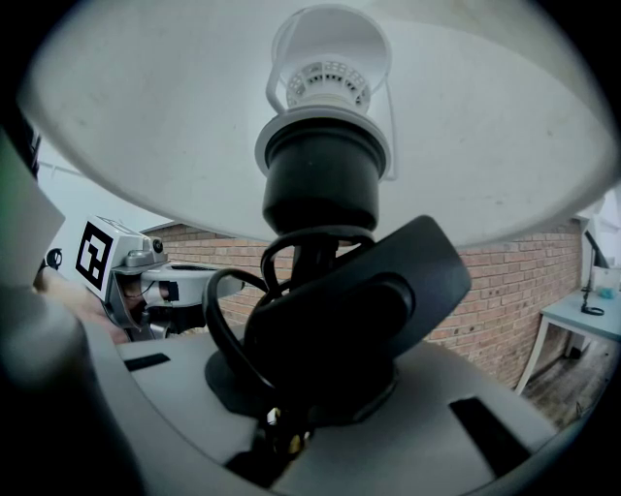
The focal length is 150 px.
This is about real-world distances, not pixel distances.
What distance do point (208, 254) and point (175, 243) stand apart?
0.556 meters

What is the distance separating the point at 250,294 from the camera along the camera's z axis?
798 millimetres

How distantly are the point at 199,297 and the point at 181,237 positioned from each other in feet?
4.521

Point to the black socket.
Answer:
(321, 184)

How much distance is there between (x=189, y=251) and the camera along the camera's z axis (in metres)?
0.995

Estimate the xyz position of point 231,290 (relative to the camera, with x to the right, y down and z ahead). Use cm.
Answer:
(-9.1, 5.1, 15.2)

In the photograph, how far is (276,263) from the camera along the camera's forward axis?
767 mm

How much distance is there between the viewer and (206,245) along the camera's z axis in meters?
0.936

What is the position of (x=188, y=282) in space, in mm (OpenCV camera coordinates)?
(-118, 36, 116)

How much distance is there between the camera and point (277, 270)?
0.765 m

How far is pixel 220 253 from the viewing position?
887 mm

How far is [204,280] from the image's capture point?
12.8 centimetres

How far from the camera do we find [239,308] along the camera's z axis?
0.817 meters

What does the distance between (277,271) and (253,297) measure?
0.223m
